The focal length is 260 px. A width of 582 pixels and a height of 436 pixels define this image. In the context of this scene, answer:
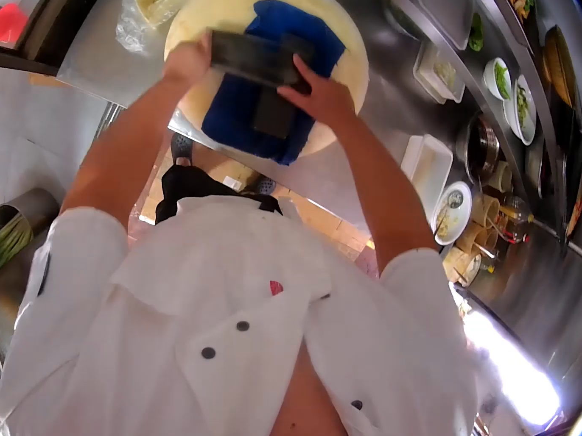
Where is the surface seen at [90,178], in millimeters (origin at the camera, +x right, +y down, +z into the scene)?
(-222, -45, 226)

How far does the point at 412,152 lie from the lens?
0.692 meters

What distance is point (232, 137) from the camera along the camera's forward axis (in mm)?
541

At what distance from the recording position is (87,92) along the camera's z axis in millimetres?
430

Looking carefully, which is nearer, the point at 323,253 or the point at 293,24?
the point at 323,253

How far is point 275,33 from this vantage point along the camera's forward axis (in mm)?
451

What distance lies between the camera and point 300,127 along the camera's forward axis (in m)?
0.544

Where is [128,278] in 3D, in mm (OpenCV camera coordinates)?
(-137, 53, 188)

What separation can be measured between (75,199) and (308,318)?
28.4 cm

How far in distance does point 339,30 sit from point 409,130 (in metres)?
0.463

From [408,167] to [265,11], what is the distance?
556mm

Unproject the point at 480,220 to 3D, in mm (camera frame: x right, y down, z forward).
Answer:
(828, 14, 905)

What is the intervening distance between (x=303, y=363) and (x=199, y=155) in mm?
1280

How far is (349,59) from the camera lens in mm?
532

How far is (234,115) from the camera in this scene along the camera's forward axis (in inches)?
20.47

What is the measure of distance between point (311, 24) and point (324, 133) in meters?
0.262

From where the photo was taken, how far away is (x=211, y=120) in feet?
1.725

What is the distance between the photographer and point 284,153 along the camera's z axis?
0.557 m

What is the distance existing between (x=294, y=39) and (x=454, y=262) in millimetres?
1007
